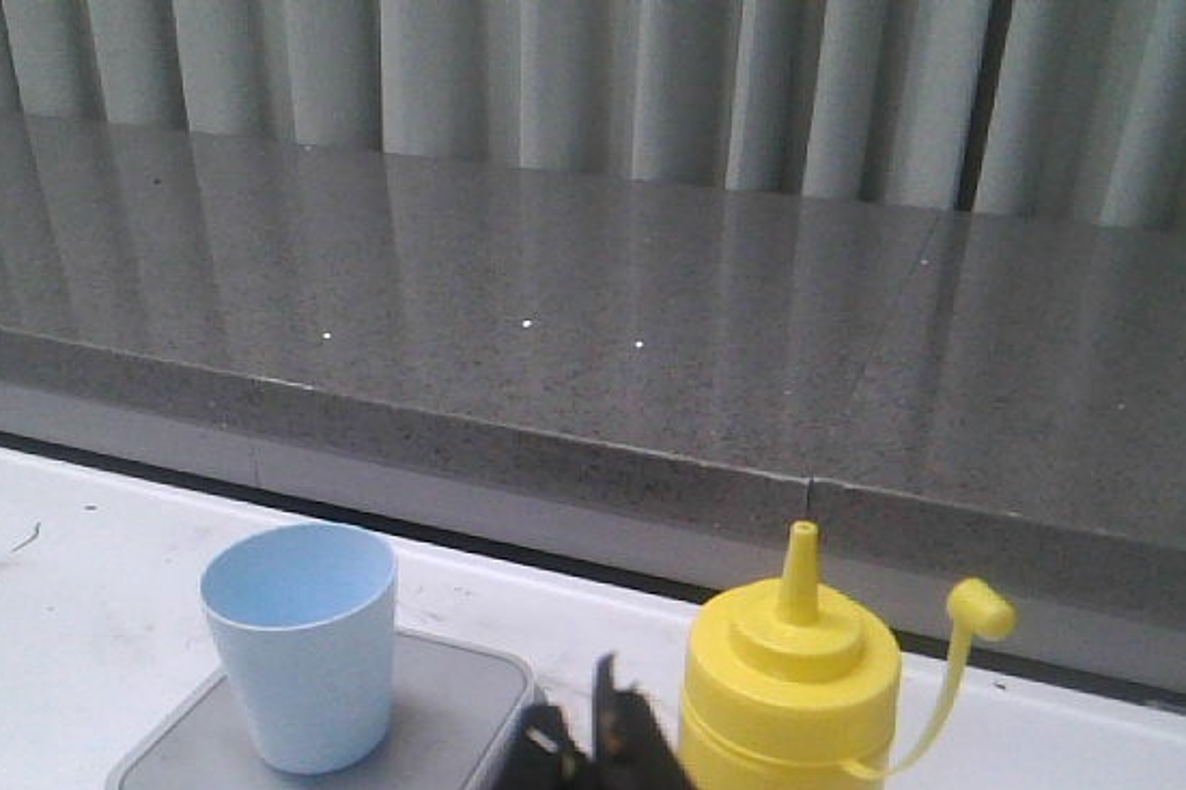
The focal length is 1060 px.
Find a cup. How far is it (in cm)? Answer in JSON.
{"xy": [300, 597], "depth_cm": 43.4}
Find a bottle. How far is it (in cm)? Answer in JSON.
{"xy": [793, 668], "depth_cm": 29.0}
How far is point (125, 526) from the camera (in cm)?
68.1
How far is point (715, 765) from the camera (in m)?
0.304
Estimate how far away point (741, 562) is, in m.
0.584
